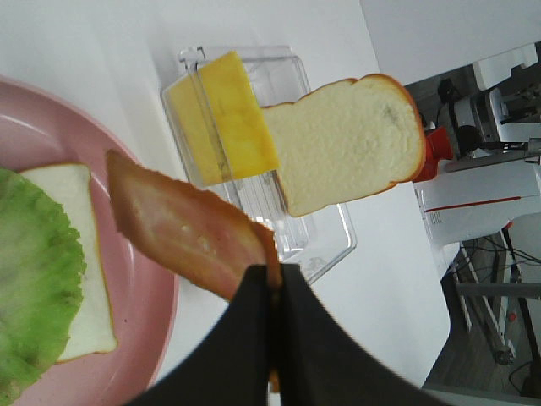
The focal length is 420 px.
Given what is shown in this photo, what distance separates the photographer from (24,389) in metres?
0.194

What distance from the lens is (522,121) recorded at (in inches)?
116.90

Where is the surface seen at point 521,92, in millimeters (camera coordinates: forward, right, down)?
(2952, 1773, -645)

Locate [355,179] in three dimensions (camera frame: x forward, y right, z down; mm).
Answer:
(361, 75, -4)

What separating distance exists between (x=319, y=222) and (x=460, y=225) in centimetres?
162.1

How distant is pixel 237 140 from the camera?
28.1 cm

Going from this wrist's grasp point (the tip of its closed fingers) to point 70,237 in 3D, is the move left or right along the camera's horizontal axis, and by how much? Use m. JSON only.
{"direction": "left", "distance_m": 0.103}

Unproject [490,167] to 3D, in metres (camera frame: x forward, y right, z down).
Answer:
(1.713, 0.902, -0.068)

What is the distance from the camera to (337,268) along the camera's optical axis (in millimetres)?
462

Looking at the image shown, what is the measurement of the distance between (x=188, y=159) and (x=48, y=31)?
0.397 ft

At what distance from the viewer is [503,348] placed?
296.1 centimetres

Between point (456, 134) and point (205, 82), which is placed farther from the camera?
point (456, 134)

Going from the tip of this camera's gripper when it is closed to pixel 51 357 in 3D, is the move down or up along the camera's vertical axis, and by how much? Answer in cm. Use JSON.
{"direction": "down", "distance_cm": 5.2}

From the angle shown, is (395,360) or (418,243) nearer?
(395,360)

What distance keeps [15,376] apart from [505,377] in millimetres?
3692

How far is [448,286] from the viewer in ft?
8.745

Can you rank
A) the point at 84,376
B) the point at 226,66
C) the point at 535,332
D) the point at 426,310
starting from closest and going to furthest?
the point at 84,376
the point at 226,66
the point at 426,310
the point at 535,332

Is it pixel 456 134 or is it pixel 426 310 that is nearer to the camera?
pixel 426 310

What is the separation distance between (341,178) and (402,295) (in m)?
0.275

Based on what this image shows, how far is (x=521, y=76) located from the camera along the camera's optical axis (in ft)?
9.635

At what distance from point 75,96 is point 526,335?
4.082 m

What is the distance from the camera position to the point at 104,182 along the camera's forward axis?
25.4 cm

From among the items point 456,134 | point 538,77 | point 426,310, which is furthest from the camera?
point 456,134

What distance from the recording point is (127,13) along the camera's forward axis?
31.4cm

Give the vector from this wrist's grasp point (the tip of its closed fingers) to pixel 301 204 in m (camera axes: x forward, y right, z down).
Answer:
(0.264, 0.030, -0.013)

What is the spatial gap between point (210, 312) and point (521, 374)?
12.933 feet

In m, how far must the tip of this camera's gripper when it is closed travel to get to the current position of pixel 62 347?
0.144
